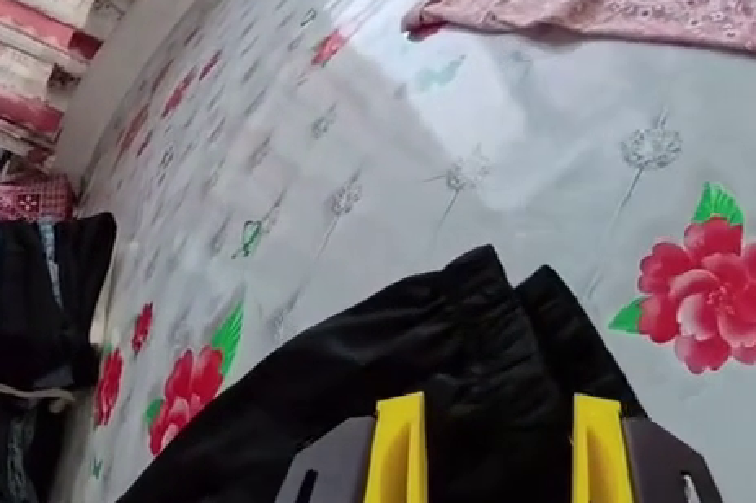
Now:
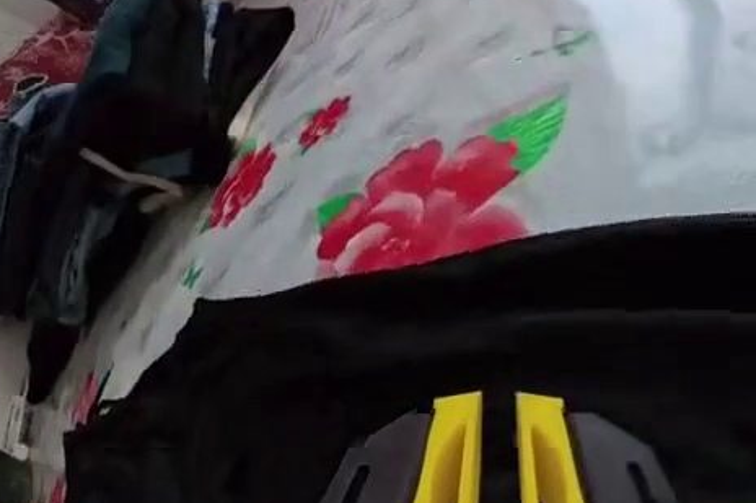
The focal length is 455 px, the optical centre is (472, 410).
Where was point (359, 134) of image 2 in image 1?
[158, 341]
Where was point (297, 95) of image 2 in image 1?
[128, 296]
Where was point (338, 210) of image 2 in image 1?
[155, 413]
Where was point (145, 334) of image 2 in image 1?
out of view
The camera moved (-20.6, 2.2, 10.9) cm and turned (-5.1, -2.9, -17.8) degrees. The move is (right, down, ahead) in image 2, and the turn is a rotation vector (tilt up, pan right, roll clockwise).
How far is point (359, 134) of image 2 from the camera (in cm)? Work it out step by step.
Same point in image 1: (158, 341)
Lens distortion: too large to triangulate
Estimated depth ~ 37.7 cm
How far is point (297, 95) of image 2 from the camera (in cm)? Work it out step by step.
Same point in image 1: (128, 296)
Lens distortion: too large to triangulate
Estimated depth ~ 49.4 cm
